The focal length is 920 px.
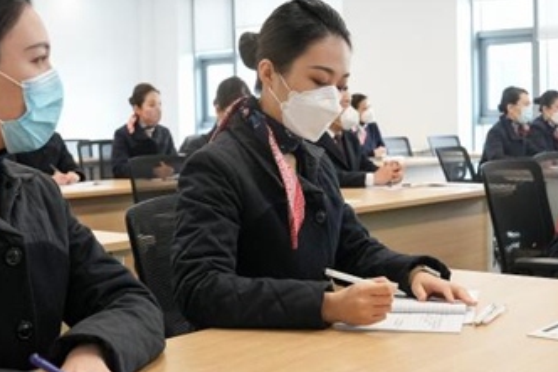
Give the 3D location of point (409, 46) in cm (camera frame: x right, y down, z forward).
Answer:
(152, -164, 1077)

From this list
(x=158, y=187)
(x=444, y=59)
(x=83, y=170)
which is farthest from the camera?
(x=444, y=59)

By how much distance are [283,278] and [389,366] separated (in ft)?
1.74

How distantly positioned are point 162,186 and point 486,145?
3.72 metres

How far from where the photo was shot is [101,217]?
5319 mm

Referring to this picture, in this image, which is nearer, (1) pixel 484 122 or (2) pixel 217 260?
(2) pixel 217 260

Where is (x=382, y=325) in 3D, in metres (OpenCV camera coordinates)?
(0.19, 0.26, 1.69)

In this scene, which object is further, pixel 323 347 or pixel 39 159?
pixel 39 159

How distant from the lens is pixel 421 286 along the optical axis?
1.91 meters

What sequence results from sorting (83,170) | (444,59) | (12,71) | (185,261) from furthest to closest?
1. (444,59)
2. (83,170)
3. (185,261)
4. (12,71)

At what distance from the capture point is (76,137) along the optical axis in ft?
40.6

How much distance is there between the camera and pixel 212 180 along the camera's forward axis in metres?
1.87

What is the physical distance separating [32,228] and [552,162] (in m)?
3.07

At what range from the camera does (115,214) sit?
5363 mm

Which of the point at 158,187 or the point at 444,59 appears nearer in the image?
the point at 158,187

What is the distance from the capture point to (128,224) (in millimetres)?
2018

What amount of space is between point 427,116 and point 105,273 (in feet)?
30.9

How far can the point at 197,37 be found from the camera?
13233mm

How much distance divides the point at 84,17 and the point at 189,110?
1995 millimetres

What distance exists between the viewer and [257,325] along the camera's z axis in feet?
5.57

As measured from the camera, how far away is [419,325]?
1673mm

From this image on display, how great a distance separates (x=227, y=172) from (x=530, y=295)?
686 millimetres

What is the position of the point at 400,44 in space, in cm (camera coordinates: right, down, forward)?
(143, -167, 1085)
